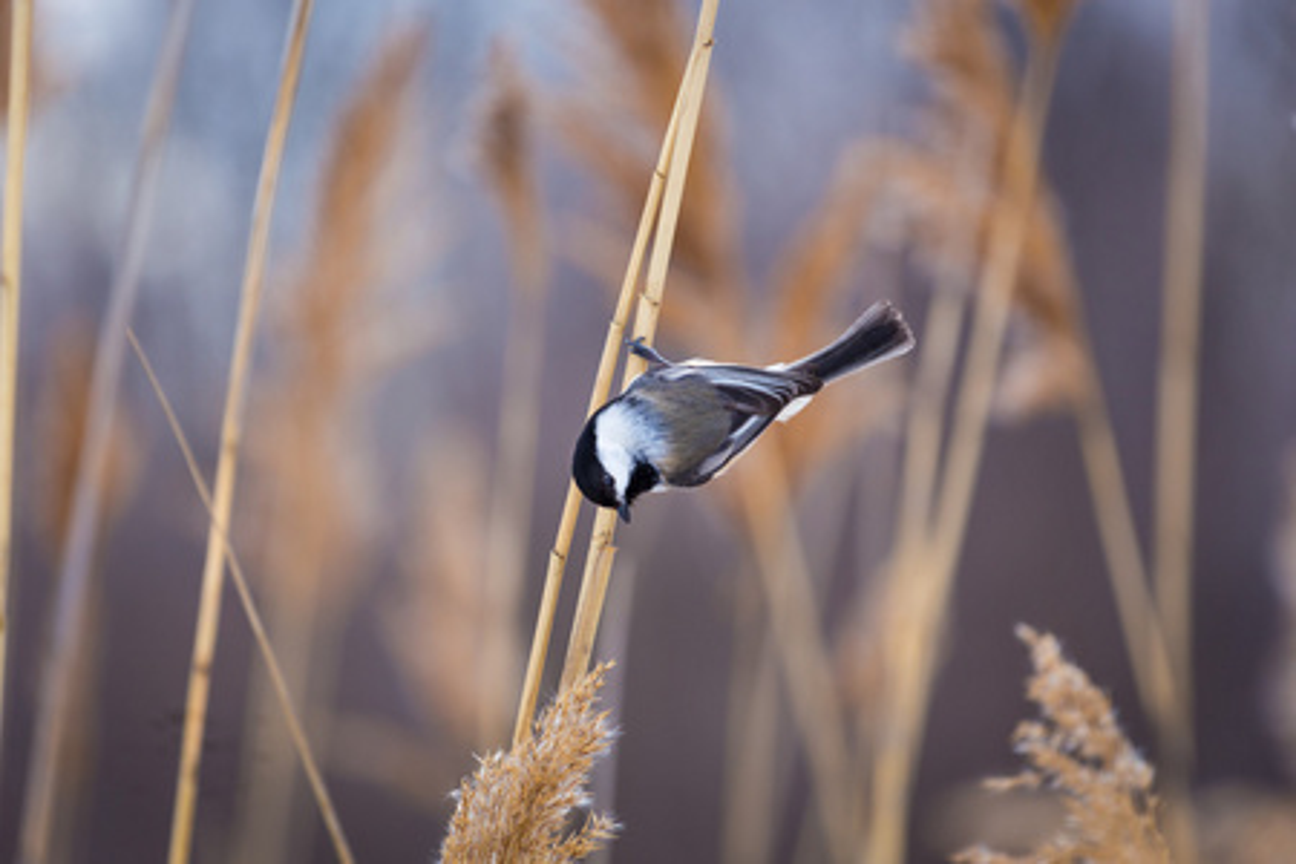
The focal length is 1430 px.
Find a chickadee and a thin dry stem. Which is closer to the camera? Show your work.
Chickadee: at (712, 413), depth ≈ 51.2 cm
Thin dry stem: at (594, 404), depth ≈ 46.5 cm
Depths: 46.5 < 51.2
Answer: thin dry stem
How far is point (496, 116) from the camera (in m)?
0.725
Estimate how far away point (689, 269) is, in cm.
71.1
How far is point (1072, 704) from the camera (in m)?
0.473
